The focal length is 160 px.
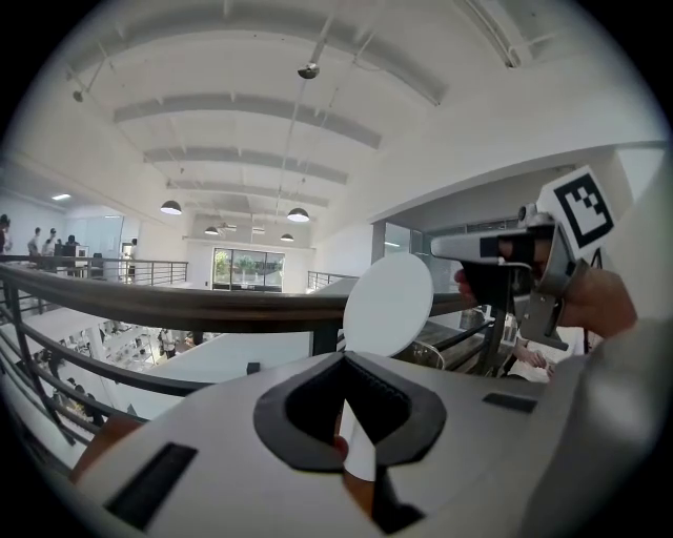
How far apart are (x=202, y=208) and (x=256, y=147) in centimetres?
346.9

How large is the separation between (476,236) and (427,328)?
3.856m

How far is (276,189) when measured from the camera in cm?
461.6

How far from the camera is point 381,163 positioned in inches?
106.47

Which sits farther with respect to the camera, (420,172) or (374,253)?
(374,253)

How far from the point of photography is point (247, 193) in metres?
4.301

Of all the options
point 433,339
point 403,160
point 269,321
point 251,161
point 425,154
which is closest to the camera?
point 269,321

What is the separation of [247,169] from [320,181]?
2021 millimetres

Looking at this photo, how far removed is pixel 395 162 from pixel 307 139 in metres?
1.877

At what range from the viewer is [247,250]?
18.080 ft

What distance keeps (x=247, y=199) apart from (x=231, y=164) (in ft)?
6.246

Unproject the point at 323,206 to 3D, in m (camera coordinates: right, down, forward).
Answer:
(-0.559, -2.276, 5.294)

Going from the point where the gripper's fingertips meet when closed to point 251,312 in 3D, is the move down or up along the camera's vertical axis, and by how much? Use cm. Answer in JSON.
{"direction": "down", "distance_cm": 2.7}

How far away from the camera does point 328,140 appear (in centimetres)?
270.9

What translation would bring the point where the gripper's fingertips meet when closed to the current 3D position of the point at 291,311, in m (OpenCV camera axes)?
(-0.105, 0.029, 0.202)

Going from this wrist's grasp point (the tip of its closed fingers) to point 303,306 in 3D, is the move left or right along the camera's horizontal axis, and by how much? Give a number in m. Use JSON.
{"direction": "left", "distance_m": 0.083}

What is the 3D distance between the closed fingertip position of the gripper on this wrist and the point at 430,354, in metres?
0.197

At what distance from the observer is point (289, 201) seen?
5.001 m

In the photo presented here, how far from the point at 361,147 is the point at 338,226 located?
7.312ft

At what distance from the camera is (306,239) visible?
6375 millimetres

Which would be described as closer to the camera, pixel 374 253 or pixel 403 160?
pixel 403 160

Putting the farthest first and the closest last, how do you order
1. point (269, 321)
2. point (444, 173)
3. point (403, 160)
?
point (403, 160), point (444, 173), point (269, 321)

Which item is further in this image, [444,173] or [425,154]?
[425,154]

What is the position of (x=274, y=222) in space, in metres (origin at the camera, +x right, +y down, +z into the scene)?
(-2.559, -1.958, 5.897)

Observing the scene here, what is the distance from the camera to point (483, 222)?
248.8cm

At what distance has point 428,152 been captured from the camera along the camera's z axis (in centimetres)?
170.5

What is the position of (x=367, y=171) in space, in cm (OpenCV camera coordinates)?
(63.0, -223.4, 317.6)
